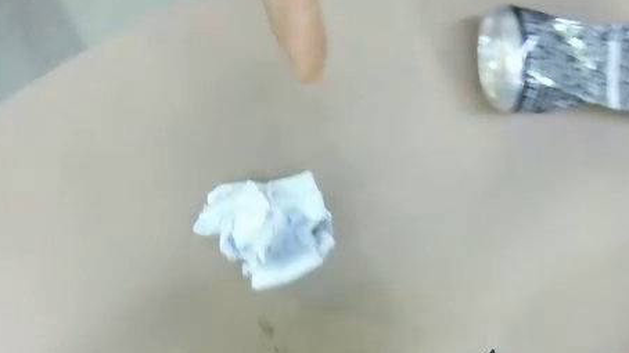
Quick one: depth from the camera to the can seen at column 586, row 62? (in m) 0.186 m.
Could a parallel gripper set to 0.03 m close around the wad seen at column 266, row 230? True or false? False.
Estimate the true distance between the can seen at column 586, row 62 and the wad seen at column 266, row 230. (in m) 0.162 m.
